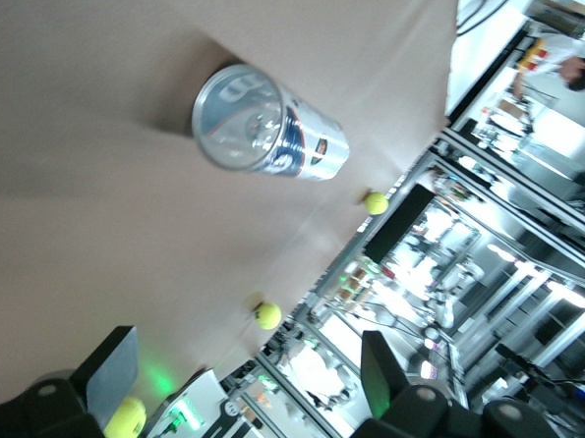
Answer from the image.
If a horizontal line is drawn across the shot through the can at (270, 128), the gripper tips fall below it.
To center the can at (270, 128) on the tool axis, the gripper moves 0.8 centimetres right and 11.1 centimetres up.
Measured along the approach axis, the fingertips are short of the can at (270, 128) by 13.9 centimetres.
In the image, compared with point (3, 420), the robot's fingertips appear higher.
